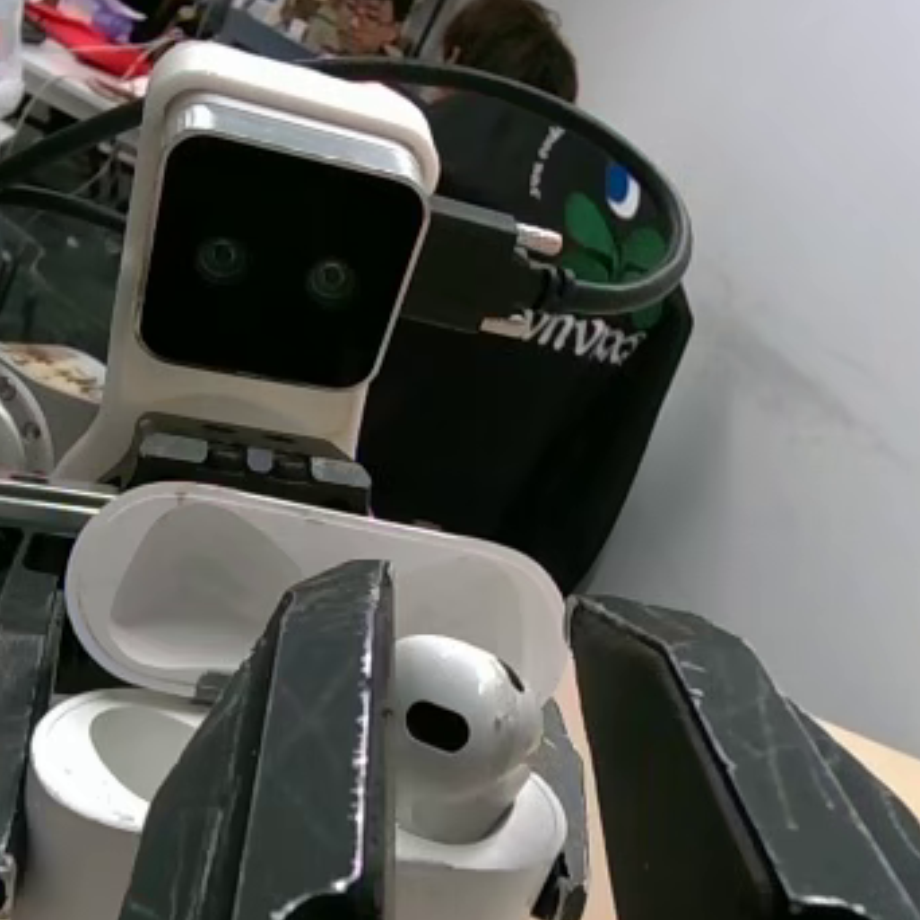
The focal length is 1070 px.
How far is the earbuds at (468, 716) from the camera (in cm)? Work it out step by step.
True size ~ 2.0 cm
Edges: (463, 844), (471, 647)
Size in pixels = sqrt((471 - 463)**2 + (844 - 647)**2) = 197 px
Distance = focal length * true size / size in pixels = 1070 * 2.0 / 197 = 10.9 cm
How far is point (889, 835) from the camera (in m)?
0.065
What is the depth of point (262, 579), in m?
0.120
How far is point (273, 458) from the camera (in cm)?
18.0
